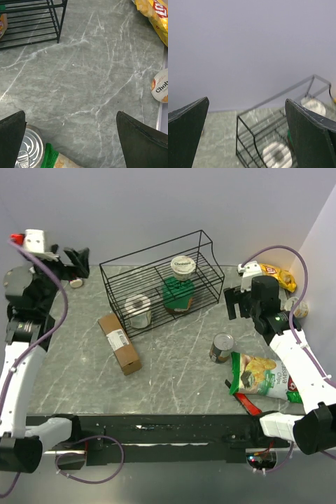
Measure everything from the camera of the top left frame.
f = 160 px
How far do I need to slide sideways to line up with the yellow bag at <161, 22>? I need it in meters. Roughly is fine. right by 0.22 meters
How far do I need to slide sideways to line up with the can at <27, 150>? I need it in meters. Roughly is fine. left by 0.08 meters
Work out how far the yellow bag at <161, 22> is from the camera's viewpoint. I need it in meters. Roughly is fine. 0.40 meters
